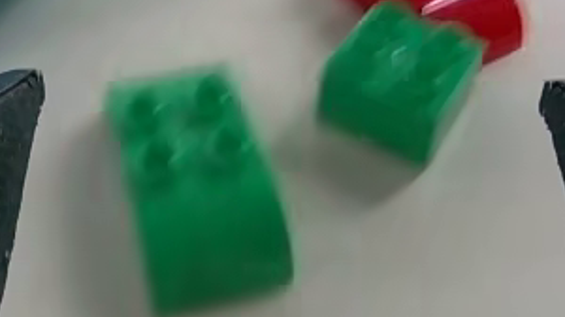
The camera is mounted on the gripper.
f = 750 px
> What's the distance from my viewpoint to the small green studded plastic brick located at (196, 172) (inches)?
~6.3 inches
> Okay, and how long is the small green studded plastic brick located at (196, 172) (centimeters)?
~5.5 centimeters
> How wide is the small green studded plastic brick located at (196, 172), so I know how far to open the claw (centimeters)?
~3.0 centimeters
